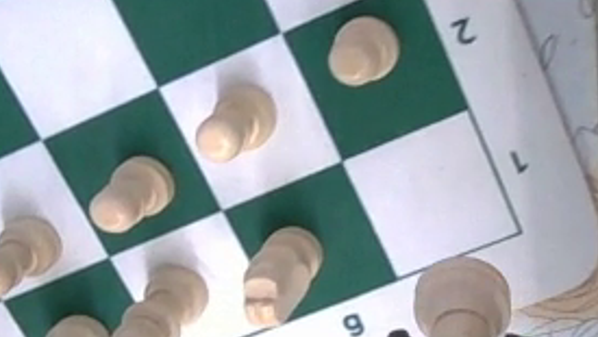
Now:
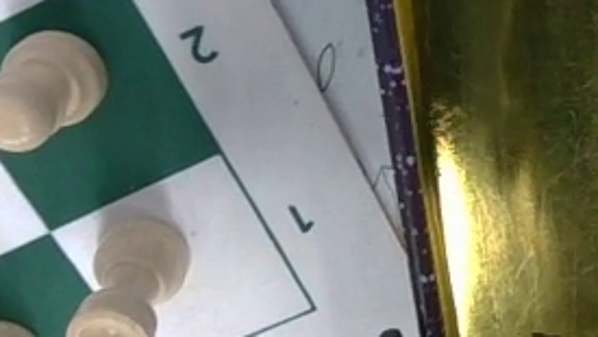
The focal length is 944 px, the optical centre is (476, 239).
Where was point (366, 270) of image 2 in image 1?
[561, 204]
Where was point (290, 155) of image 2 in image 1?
[516, 114]
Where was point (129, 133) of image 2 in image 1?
[407, 92]
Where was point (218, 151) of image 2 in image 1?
[466, 108]
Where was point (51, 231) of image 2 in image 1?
[342, 161]
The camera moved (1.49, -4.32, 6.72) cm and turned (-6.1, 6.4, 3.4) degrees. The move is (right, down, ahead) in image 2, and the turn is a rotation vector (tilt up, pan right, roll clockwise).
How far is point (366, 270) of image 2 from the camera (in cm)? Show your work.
Match in image 1: (561, 204)
Lens distortion: small
With the camera's turn undone = (561, 204) rotated by (6.1, -6.4, -3.4) degrees = (450, 101)
Shift in y = 101 - 270 = -169 px
Pixels from centre = 101 - 239 = -138 px
Depth = (focal length × move down - pixels from centre × move ahead) / shift = (944 × (-4.32) - (-138) × 6.72) / (-169) = (-4078.08 - (-927.36)) / (-169) = -3150.72 / (-169) = 18.6 cm
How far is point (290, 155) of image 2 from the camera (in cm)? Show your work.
Match in image 1: (516, 114)
Lens distortion: small
With the camera's turn undone = (516, 114) rotated by (6.1, -6.4, -3.4) degrees = (399, 10)
Shift in y = 10 - 155 = -145 px
Pixels from centre = 10 - 239 = -229 px
Depth = (focal length × move down - pixels from centre × move ahead) / shift = (944 × (-4.32) - (-229) × 6.72) / (-145) = (-4078.08 - (-1538.88)) / (-145) = -2539.2 / (-145) = 17.5 cm
